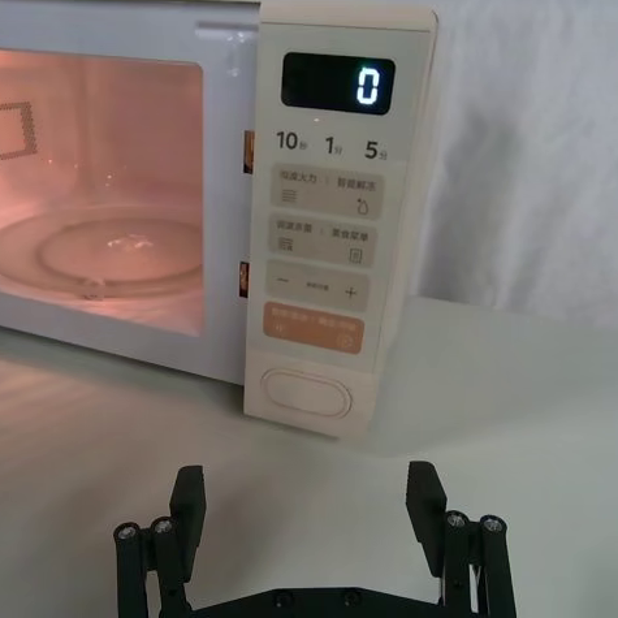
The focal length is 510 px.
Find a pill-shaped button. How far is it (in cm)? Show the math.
Position in the image: (306, 396)
Opposite edges: (260, 381), (351, 404)
Apparent size = √((351 − 260)² + (404 − 381)²) = 94 px
True size ≈ 5.8 cm
Depth = focal length × true size ÷ apparent size = 510 × 5.8 ÷ 94 = 31.5 cm
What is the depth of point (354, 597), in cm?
12.5
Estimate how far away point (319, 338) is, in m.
0.29
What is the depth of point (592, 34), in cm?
49.3
